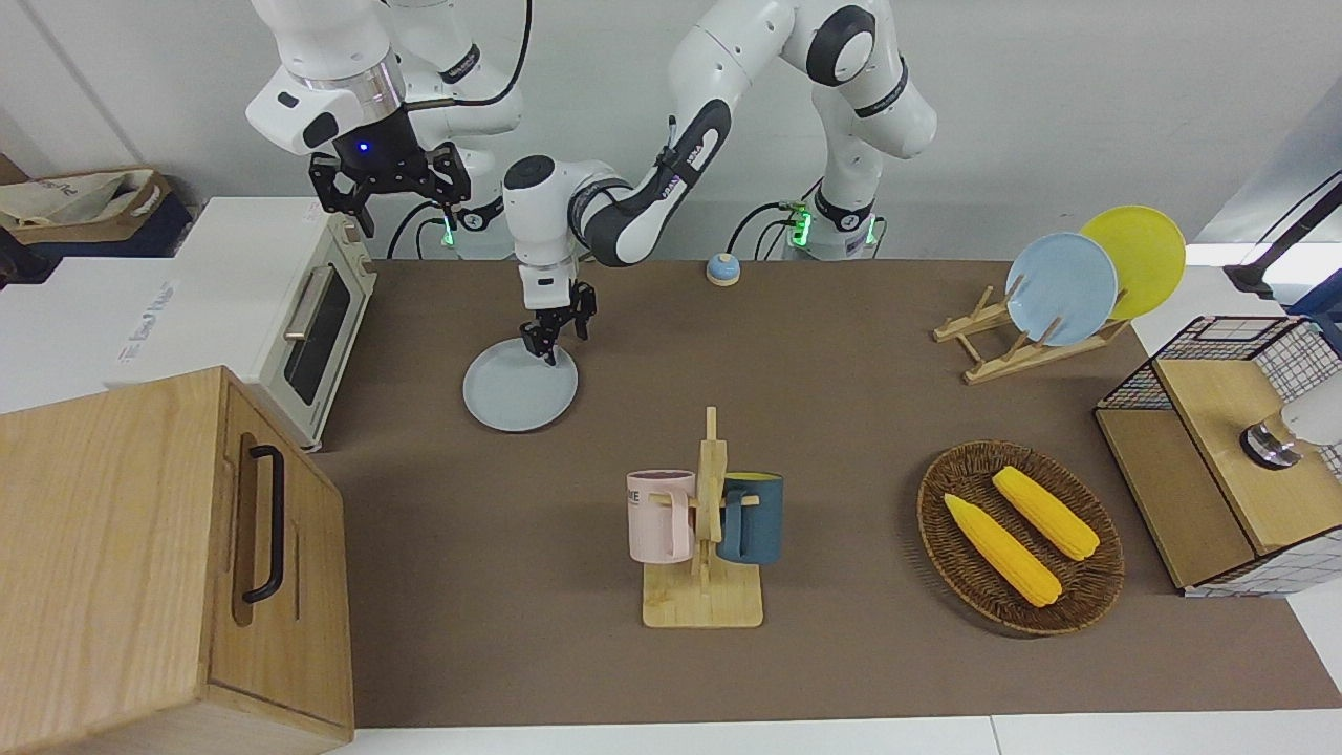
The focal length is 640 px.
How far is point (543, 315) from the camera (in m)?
1.00
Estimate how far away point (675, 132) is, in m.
0.83
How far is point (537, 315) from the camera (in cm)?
100.9
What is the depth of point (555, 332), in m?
1.03
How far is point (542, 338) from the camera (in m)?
1.05
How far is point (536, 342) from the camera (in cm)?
101.2
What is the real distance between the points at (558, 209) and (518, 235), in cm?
6.7
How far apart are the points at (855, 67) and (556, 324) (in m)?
0.57
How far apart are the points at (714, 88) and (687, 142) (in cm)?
7.8
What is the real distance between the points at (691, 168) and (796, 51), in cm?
23.6
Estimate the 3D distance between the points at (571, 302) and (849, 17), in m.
0.55
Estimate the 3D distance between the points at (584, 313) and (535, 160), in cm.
30.4
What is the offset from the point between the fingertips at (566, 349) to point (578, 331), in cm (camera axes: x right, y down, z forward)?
1.9, -3.1, 0.8
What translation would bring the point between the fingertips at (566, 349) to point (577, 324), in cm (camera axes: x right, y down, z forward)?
1.9, -4.3, -0.6
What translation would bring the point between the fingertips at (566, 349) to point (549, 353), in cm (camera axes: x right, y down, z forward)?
-2.0, 0.9, -4.7
